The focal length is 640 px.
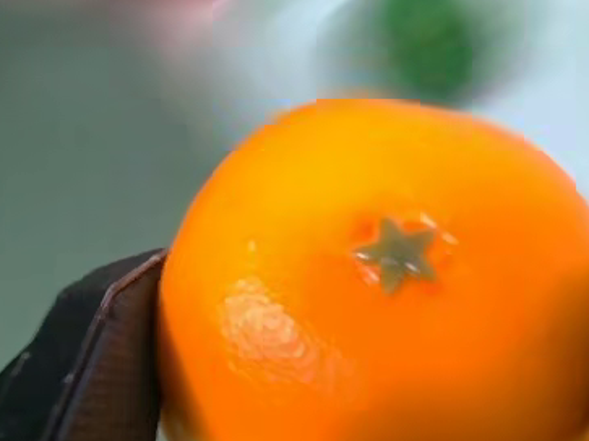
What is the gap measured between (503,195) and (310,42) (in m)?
0.222

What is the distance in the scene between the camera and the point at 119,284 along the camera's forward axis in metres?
0.081

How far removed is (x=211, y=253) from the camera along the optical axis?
0.270 feet

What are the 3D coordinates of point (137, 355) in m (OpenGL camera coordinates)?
(-0.020, -0.017, -0.081)

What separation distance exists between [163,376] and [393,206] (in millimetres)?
37

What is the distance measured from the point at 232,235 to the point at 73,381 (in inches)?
1.06

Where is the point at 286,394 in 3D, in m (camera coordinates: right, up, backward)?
(-0.001, -0.020, -0.074)

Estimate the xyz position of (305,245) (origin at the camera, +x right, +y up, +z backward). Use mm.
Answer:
(1, -3, -78)

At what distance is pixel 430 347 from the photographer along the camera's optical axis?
2.89 inches

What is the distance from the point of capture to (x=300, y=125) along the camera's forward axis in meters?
0.094

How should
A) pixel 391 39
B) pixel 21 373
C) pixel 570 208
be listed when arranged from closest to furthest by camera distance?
1. pixel 21 373
2. pixel 570 208
3. pixel 391 39

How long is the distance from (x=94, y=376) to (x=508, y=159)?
6.0 centimetres

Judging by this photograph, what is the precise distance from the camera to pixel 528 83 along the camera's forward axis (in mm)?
276

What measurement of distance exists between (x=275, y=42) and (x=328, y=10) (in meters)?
0.037

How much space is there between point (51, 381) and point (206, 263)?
2.5 centimetres

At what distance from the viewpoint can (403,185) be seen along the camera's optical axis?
82 mm

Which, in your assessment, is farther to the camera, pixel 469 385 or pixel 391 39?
pixel 391 39

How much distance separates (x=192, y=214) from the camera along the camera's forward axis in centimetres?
9.1

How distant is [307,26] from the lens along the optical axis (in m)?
0.297

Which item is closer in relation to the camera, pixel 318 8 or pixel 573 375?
pixel 573 375

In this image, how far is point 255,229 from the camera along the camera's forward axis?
0.266 feet

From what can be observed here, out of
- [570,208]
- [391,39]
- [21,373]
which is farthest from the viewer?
[391,39]

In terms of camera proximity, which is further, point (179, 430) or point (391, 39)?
point (391, 39)
